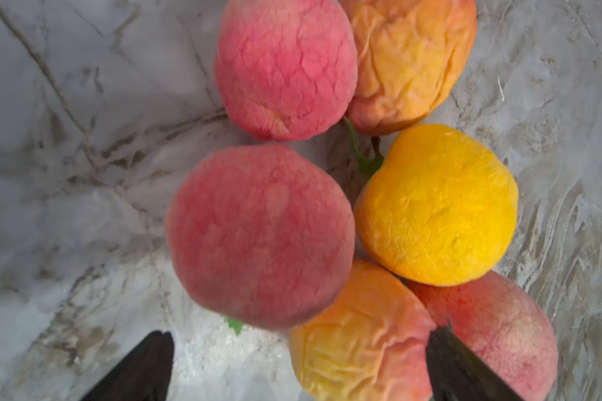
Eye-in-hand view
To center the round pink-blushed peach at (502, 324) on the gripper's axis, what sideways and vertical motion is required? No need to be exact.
88 mm to the right and 29 mm down

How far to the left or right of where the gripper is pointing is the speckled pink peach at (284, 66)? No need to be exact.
5 mm to the left

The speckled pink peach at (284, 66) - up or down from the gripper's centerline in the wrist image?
up

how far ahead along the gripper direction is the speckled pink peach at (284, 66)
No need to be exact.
44 mm

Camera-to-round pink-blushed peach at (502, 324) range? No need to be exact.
135 mm

